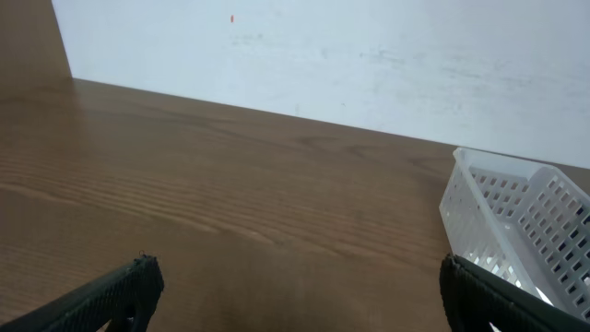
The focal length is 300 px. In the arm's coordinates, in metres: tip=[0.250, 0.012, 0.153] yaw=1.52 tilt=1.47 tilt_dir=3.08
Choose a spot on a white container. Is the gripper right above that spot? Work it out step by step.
White container: pixel (514, 211)
Going straight down, the gripper lands: below the image
Offset right in the image ≈ 0.317 m
Offset up in the image ≈ 0.246 m
Image right, in the arm's axes = (cos(yaw), sin(yaw)) = (cos(1.52), sin(1.52)) = (0.051, 0.999)
Image up, in the arm's axes = (-sin(yaw), cos(yaw)) = (-0.999, 0.051)
Move = offset right × image right + offset up × image up = 0.317 × (0.051, 0.999) + 0.246 × (-0.999, 0.051) = (-0.230, 0.329) m
Target = tip + move = (0.250, 0.012) + (-0.230, 0.329) = (0.020, 0.341) m
Length of the move = √((-0.230)² + 0.329²) = 0.401 m
Lined up (within 0.02 m)? 0.401 ≥ 0.02, so no
